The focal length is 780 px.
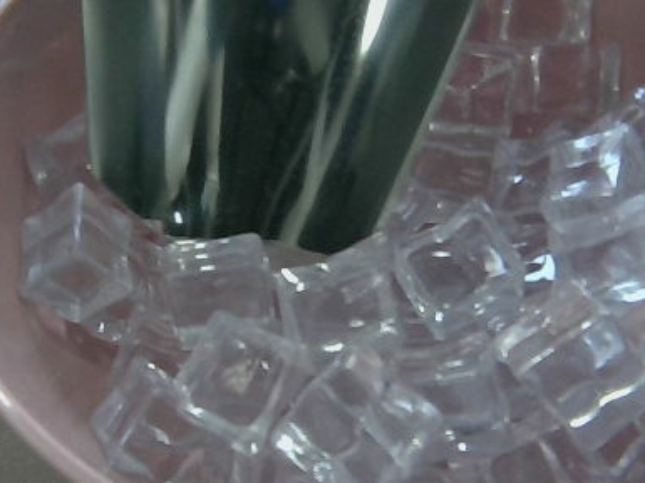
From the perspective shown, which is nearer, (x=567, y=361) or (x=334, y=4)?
(x=334, y=4)

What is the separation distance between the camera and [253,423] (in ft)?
0.592

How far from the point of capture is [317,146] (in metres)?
0.163

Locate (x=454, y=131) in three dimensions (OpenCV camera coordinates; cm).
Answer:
(3.7, -3.1, 22.6)

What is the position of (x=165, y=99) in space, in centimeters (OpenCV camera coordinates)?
(-3.2, -2.9, 15.8)

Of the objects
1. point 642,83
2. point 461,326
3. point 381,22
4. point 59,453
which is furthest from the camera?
point 642,83

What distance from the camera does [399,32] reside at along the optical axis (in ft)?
0.491

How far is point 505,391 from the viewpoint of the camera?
0.576 ft

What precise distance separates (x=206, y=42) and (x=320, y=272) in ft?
0.231

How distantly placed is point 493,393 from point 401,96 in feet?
0.229

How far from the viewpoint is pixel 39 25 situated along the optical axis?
196 millimetres

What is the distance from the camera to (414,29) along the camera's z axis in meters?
0.150

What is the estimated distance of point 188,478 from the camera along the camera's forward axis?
176 mm

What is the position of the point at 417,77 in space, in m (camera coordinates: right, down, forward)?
(0.019, -0.032, 0.156)

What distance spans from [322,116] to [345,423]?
70 millimetres

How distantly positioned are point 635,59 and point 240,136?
12.6cm

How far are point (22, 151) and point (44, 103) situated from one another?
0.015m

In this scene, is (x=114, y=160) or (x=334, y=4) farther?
(x=114, y=160)

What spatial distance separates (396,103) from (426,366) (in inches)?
2.55

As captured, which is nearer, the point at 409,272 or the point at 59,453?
the point at 59,453

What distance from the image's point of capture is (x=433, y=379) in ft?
0.606

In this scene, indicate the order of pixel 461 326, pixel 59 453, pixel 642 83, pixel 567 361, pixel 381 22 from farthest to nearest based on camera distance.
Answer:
pixel 642 83 > pixel 461 326 > pixel 567 361 > pixel 381 22 > pixel 59 453

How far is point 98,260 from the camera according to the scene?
7.70 inches
